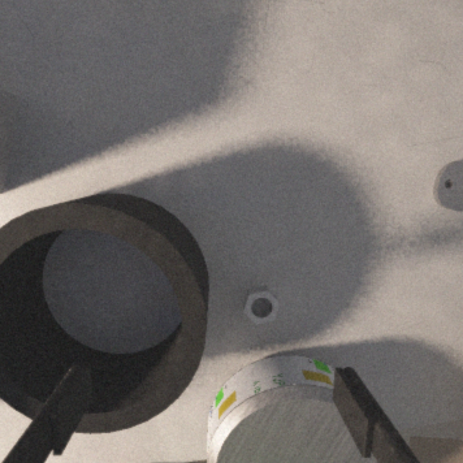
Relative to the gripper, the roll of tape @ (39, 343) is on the left.
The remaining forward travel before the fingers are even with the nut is 69 mm.
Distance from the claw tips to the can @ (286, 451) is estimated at 78 mm.
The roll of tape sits 171 mm from the camera.
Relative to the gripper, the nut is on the right.
